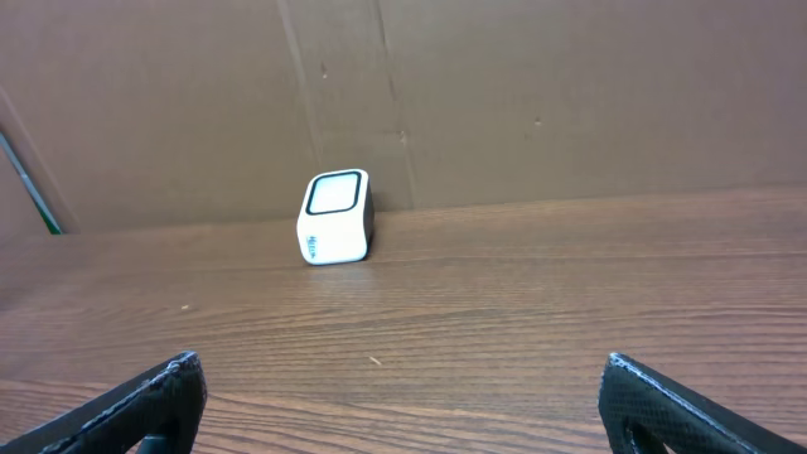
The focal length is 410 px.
To grasp the small white box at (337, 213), the jaws have to slide left.
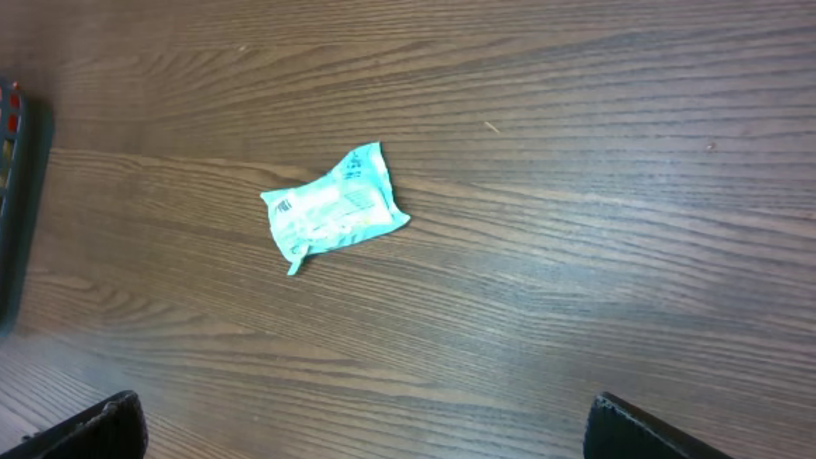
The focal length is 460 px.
To grasp the teal pouch, the jaws have to slide left.
